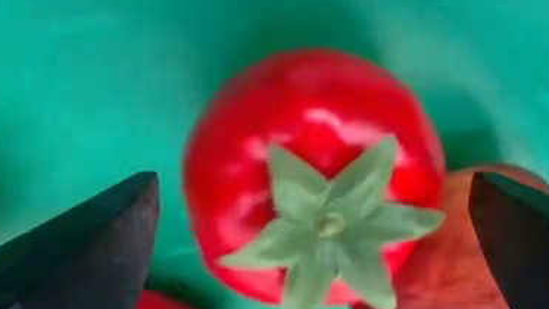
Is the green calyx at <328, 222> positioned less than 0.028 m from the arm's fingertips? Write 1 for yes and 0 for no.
1
